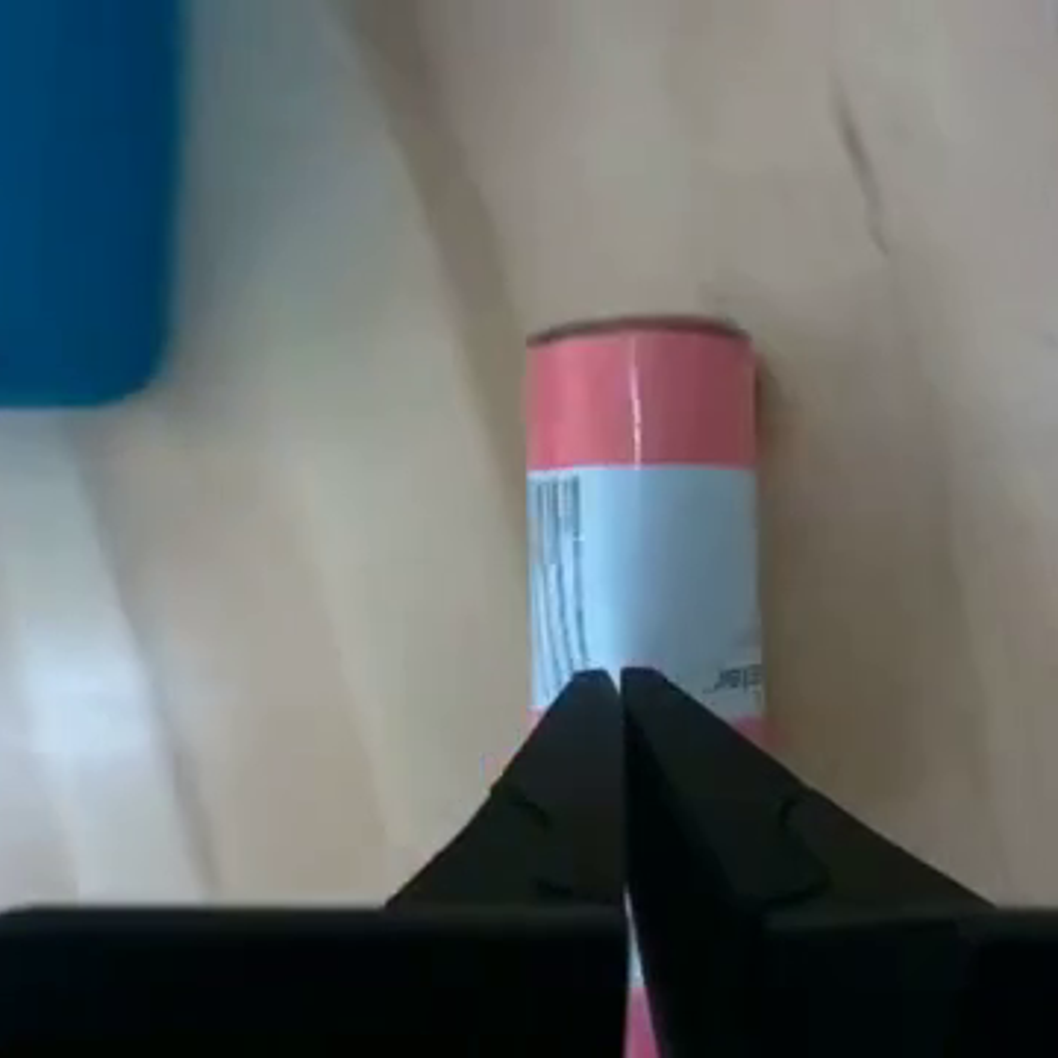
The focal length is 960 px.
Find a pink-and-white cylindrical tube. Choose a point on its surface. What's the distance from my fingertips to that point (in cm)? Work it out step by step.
Where the fingertips would meet: at (622, 704), depth ≈ 11.0 cm
Pink-and-white cylindrical tube: at (639, 383), depth ≈ 12.5 cm
Ahead = object depth - fingertip depth = 12.5 - 11.0 = 1.5 cm
Right of the fingertips ≈ 0.4 cm
Down from the fingertips ≈ -3.9 cm
Distance = sqrt(ahead^2 + right^2 + down^2) = sqrt(1.5^2 + 0.4^2 + (-3.9)^2) = 4.2 cm
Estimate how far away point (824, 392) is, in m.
0.142
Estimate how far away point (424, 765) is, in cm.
17.0
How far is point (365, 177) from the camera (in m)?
0.181
